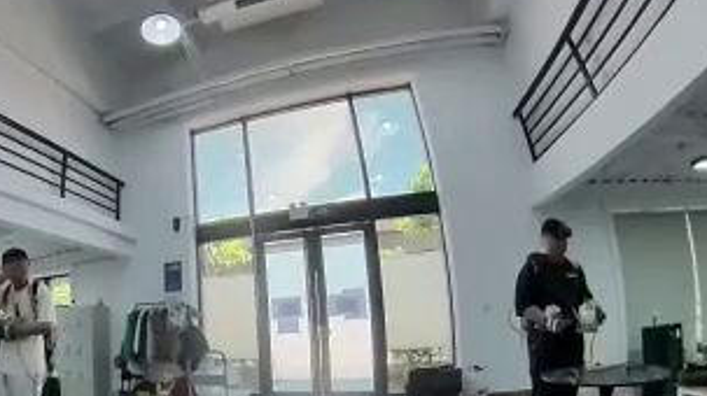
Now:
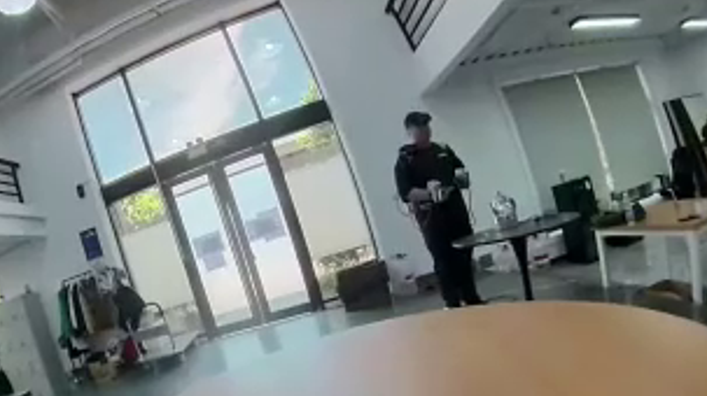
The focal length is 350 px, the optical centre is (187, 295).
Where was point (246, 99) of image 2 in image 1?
[357, 173]
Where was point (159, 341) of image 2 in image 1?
[213, 389]
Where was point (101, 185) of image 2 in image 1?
[197, 223]
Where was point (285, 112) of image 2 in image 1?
[394, 196]
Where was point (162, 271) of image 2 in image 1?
[234, 321]
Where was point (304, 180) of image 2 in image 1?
[397, 267]
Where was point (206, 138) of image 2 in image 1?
[310, 203]
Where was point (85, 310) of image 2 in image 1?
[149, 338]
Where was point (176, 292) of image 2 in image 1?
[242, 345]
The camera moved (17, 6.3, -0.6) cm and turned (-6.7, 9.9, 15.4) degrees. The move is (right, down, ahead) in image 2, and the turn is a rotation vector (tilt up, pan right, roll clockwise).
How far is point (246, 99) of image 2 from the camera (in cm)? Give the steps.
Match in image 1: (357, 173)
Lens distortion: too large to triangulate
Estimated depth: about 422.5 cm
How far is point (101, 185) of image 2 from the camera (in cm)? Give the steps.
Match in image 1: (197, 223)
Lens distortion: small
With the camera's turn undone = (197, 223) rotated by (6.7, -9.9, -15.4) degrees = (110, 186)
Parallax in x = 110 - 101 = 9 px, too small to triangulate
Estimated depth: about 488.1 cm
